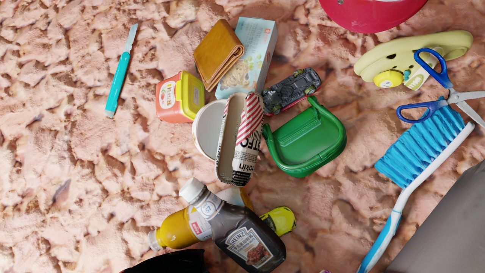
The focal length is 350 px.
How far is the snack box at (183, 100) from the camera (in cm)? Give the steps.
Edge pixels: (180, 71), (180, 123)
True span ≈ 10.1 cm
Apparent span = 123 − 71 = 52 px
Depth = focal length × true span ÷ apparent span = 350 × 10.1 ÷ 52 = 68.0 cm
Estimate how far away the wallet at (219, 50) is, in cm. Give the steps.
Edge pixels: (224, 19), (208, 91)
True span ≈ 14.1 cm
Apparent span = √((224 − 208)² + (91 − 19)²) = 74 px
Depth = focal length × true span ÷ apparent span = 350 × 14.1 ÷ 74 = 66.7 cm
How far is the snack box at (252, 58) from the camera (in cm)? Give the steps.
Edge pixels: (250, 17), (226, 98)
True span ≈ 16.3 cm
Apparent span = √((250 − 226)² + (98 − 17)²) = 84 px
Depth = focal length × true span ÷ apparent span = 350 × 16.3 ÷ 84 = 67.9 cm
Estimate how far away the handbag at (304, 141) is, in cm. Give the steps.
Edge pixels: (272, 158), (337, 118)
True span ≈ 13.3 cm
Apparent span = √((337 − 272)² + (158 − 118)²) = 76 px
Depth = focal length × true span ÷ apparent span = 350 × 13.3 ÷ 76 = 61.2 cm
